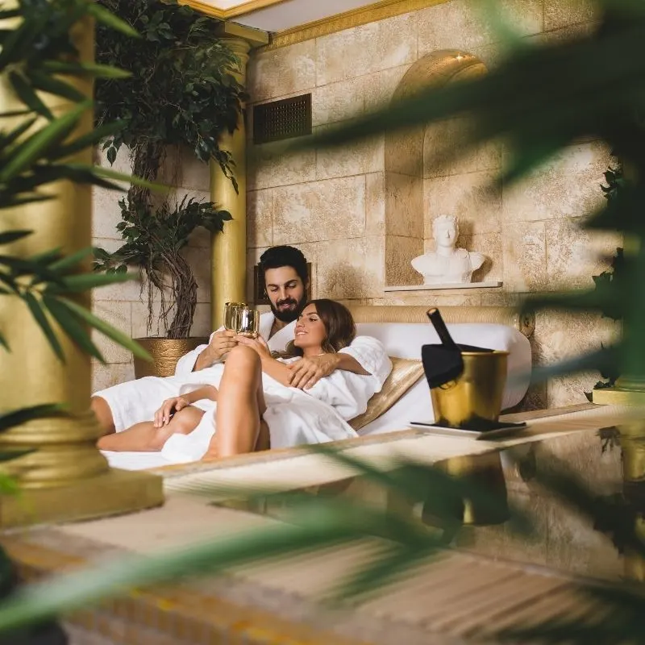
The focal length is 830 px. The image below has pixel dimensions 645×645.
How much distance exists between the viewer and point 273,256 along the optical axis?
461 cm

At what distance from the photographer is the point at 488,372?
1670 millimetres

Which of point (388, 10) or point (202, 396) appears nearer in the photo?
point (202, 396)

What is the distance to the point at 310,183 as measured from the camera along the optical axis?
226 inches

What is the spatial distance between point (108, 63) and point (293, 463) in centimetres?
458

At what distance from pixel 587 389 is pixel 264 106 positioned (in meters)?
2.98

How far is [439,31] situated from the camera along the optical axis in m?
5.13

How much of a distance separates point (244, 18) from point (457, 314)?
8.19 feet

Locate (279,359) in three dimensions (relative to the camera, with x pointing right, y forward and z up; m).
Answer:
(-0.20, 3.92, -0.17)

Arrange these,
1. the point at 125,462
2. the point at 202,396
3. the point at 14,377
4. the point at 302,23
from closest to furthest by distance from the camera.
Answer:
the point at 14,377, the point at 125,462, the point at 202,396, the point at 302,23

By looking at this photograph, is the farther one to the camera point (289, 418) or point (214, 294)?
point (214, 294)

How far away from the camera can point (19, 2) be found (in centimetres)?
74

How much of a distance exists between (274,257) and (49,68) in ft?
12.7

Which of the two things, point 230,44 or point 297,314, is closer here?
point 297,314

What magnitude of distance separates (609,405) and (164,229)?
361cm

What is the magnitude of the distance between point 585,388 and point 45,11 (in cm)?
432

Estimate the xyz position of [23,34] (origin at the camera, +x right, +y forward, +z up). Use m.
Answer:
(-0.23, 0.64, 0.22)

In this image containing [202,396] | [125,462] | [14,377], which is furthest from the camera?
[202,396]

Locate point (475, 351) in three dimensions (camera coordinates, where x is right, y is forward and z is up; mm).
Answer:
(317, 1714, -61)

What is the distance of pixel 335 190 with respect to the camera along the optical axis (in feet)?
18.4

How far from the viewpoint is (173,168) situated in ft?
19.4

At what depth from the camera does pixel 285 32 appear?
19.1 feet

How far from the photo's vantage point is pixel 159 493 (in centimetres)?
102
